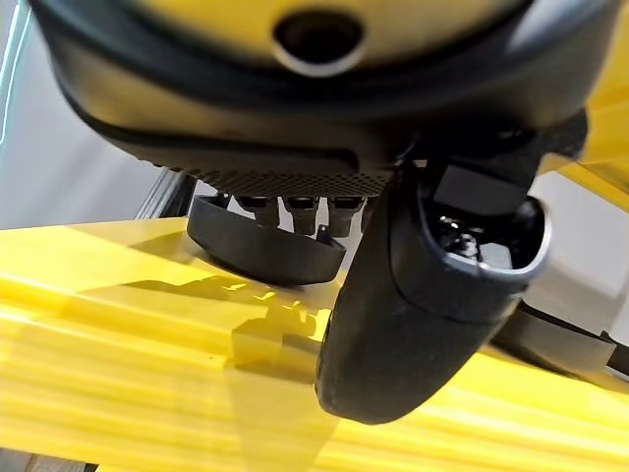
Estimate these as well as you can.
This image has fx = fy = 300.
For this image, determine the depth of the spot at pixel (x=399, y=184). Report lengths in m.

0.066 metres.

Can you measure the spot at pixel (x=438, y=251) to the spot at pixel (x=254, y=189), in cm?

5.6 centimetres.

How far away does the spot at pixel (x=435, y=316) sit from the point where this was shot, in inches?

2.7 inches.

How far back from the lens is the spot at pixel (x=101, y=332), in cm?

11.0 centimetres.

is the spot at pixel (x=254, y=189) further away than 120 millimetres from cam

No.

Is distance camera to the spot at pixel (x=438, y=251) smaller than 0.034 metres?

No.

